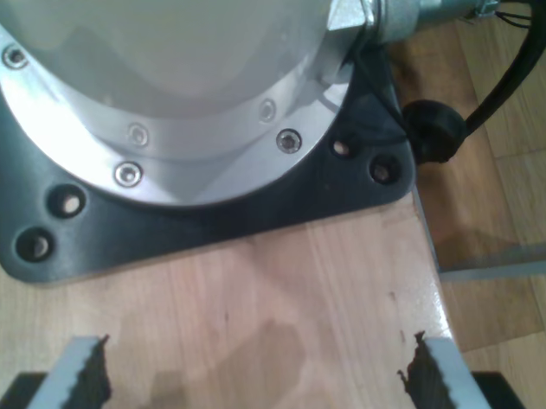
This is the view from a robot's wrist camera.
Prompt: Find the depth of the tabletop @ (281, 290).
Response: about 191 mm

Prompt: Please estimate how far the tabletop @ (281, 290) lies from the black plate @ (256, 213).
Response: about 37 mm

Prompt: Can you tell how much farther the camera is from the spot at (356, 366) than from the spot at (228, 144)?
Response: about 63 mm

